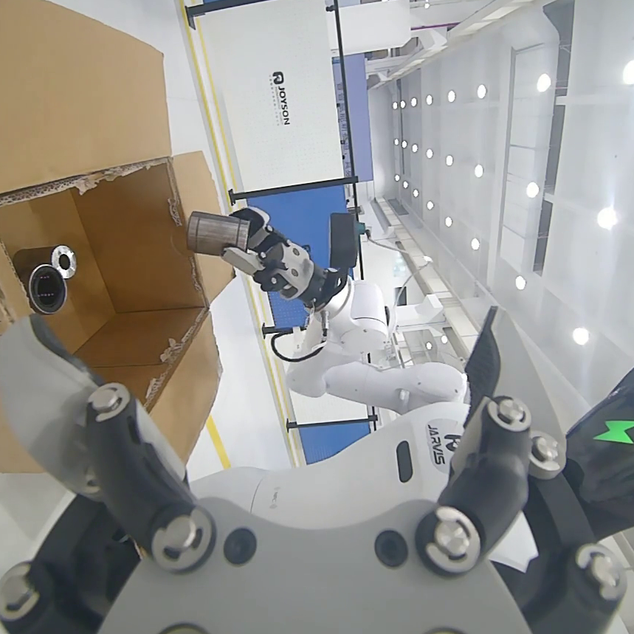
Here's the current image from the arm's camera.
How wide do my fingers need to spread to hold the sleeve near x=213, y=232 in millimeters? Just the number.
52
How big is the sleeve near x=213, y=232 along its longest side in millimeters? Just the number.
76
